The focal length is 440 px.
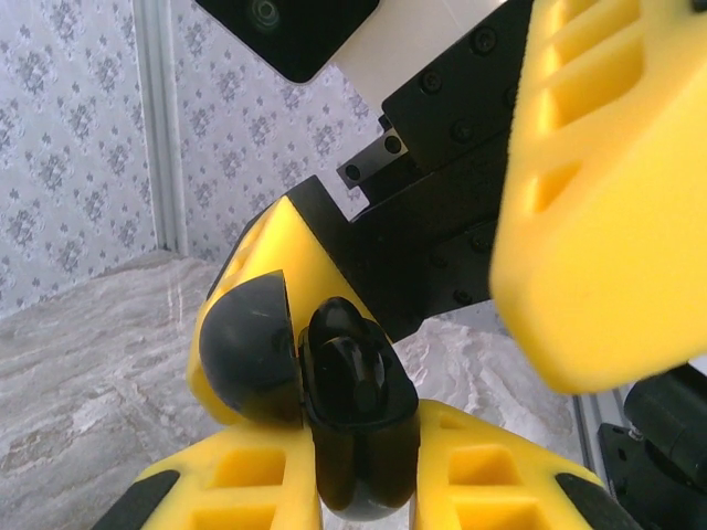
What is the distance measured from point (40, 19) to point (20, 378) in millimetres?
449

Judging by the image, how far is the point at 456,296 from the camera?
0.142 m

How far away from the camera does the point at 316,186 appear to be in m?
0.139

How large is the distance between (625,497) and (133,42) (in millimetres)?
880

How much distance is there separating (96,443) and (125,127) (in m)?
0.523

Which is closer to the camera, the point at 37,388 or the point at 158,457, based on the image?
the point at 158,457

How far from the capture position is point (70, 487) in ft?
1.159

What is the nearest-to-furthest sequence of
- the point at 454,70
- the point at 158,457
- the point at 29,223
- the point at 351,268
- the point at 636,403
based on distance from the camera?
the point at 454,70
the point at 351,268
the point at 636,403
the point at 158,457
the point at 29,223

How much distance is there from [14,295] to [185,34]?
0.471 m

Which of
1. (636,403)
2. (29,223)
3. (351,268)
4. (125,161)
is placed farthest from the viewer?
(125,161)

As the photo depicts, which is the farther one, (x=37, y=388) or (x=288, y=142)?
(x=288, y=142)

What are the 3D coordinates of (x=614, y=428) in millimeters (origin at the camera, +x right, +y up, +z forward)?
(276, -176, 462)

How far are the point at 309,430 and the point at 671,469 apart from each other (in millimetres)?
407

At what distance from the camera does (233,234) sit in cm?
81.3

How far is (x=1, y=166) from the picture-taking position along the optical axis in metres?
0.544

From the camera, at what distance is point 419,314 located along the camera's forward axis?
0.155 meters

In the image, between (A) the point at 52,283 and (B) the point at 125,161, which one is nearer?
(A) the point at 52,283

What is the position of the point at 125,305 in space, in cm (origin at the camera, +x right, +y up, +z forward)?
(-33.2, -5.6, 61.2)

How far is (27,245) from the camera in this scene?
593mm

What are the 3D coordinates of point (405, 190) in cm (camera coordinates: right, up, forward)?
(1.4, 2.3, 13.3)

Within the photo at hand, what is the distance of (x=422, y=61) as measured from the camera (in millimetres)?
118

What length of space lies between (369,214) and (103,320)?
0.557m

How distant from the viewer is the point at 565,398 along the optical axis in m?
0.519
